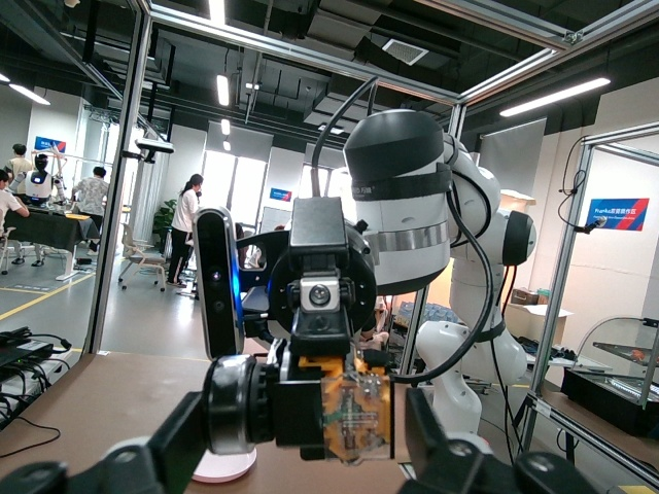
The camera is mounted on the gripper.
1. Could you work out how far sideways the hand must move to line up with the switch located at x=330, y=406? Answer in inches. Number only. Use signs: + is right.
0.4
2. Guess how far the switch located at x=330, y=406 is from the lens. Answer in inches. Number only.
5.6
